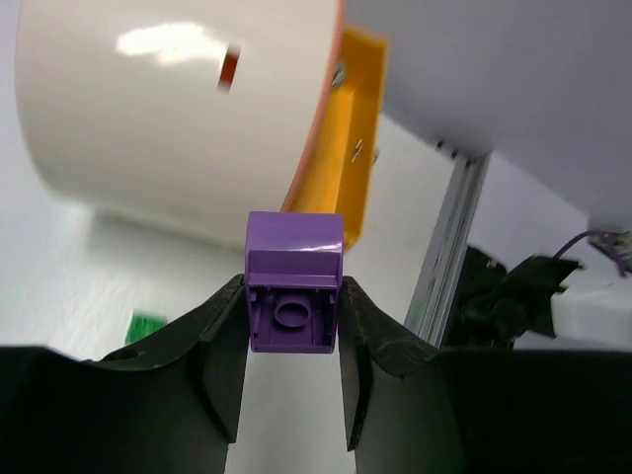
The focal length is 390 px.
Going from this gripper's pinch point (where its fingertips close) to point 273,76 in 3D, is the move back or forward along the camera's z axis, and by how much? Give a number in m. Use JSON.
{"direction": "forward", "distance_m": 0.081}

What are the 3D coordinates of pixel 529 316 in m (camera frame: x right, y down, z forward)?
(0.239, 0.082, 0.415)

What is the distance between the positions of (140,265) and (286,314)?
309 mm

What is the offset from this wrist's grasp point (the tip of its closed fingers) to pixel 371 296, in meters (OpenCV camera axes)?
(0.085, 0.054, 0.340)

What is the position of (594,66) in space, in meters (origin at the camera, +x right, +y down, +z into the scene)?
(0.355, -0.216, 0.475)

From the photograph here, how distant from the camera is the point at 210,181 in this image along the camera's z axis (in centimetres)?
25.6

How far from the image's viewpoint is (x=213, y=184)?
25.8cm

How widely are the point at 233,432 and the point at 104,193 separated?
0.225 m

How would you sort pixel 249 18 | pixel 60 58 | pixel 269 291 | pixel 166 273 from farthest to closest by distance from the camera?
1. pixel 166 273
2. pixel 249 18
3. pixel 60 58
4. pixel 269 291

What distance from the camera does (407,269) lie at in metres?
0.520

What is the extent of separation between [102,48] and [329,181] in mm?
232

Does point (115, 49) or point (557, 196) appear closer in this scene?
point (115, 49)

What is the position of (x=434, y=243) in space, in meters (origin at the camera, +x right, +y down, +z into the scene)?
(0.181, 0.004, 0.553)

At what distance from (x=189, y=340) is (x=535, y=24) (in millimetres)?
559

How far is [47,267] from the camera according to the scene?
371 mm

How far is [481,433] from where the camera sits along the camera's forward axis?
1.31 inches

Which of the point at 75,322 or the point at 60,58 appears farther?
the point at 75,322

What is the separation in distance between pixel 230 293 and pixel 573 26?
0.540 m

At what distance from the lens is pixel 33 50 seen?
7.87 inches

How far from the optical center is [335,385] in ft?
1.440

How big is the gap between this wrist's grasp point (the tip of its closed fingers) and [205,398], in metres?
0.072

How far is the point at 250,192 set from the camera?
263 mm

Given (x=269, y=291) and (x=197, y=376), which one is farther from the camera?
(x=269, y=291)

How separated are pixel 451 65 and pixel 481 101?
0.074 metres

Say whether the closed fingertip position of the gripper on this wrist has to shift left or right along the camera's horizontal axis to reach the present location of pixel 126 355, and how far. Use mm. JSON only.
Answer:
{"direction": "left", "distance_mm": 29}

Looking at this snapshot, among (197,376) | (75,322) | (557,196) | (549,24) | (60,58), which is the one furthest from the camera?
(557,196)

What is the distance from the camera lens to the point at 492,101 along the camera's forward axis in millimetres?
566
